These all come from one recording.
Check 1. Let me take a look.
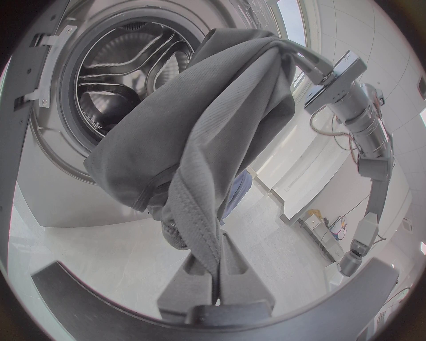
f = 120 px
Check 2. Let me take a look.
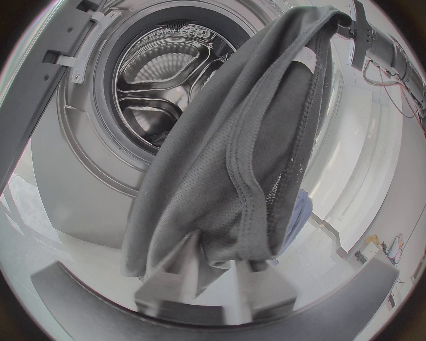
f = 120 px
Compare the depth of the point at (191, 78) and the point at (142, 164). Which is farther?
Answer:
The point at (191, 78)
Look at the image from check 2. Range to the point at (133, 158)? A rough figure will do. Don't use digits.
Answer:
Seventeen centimetres
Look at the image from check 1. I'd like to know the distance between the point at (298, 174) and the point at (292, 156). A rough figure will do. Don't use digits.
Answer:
Thirty-nine centimetres
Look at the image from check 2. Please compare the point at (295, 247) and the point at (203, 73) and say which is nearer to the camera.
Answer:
The point at (203, 73)
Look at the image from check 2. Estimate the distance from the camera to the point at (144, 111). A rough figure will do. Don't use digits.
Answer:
Thirty-six centimetres
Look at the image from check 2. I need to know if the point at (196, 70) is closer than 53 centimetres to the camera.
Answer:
Yes
